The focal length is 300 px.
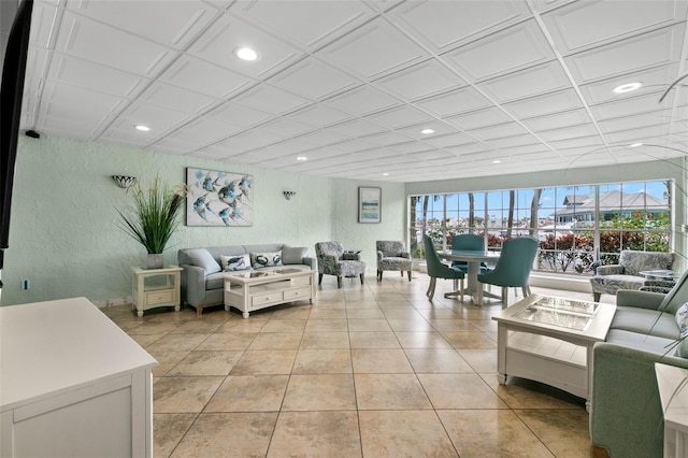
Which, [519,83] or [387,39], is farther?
[519,83]

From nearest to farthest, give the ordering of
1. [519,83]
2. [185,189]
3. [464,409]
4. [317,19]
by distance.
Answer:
[317,19] → [464,409] → [519,83] → [185,189]

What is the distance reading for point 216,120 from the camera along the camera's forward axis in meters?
3.29

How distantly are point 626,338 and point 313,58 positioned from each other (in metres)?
2.87

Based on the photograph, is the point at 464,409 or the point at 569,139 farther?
the point at 569,139

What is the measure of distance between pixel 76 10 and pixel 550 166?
6545 millimetres

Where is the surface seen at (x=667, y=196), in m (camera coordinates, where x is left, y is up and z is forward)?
(-5.37, 0.54, 5.07)

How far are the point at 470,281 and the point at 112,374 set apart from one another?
4.89m

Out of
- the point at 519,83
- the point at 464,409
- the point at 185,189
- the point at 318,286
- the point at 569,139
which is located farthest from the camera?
the point at 318,286

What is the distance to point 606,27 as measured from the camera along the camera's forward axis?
5.59ft

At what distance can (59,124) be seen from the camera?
11.2 feet

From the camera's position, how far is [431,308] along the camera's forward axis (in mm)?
4438

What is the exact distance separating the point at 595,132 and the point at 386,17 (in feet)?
10.7

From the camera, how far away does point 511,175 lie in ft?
21.7

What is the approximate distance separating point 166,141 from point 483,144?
428cm

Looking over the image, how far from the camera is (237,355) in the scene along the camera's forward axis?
2793 mm

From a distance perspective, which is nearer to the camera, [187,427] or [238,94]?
[187,427]

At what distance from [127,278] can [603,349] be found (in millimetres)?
5326

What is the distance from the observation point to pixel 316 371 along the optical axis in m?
2.49

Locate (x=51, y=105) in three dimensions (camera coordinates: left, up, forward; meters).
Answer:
(2.78, 1.17, 2.89)

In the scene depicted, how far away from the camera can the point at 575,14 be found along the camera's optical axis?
161 centimetres

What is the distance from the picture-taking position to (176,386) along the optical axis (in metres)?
2.24

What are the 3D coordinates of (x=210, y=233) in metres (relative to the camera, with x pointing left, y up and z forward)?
(2.32, -0.08, 5.29)
